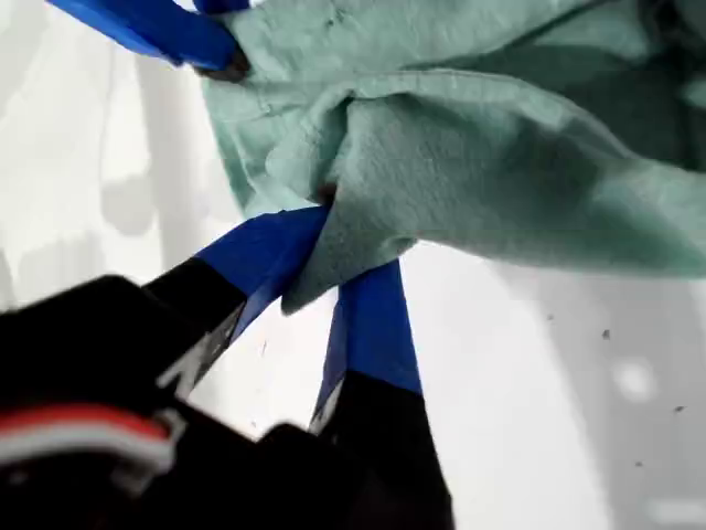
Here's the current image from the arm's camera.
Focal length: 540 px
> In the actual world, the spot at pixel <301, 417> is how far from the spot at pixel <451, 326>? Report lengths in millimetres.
140
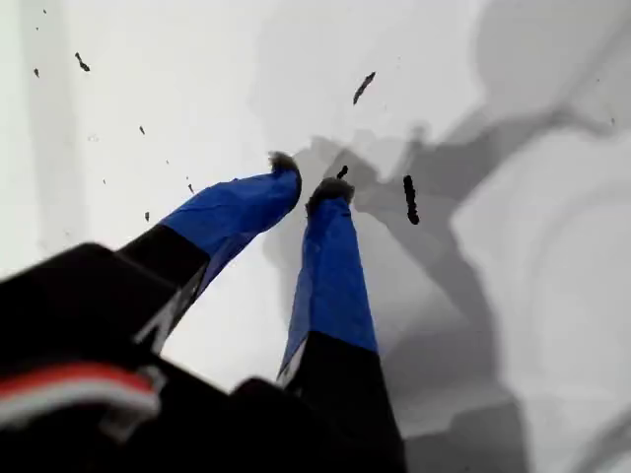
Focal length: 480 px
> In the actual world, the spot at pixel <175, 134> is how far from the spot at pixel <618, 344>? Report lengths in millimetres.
184
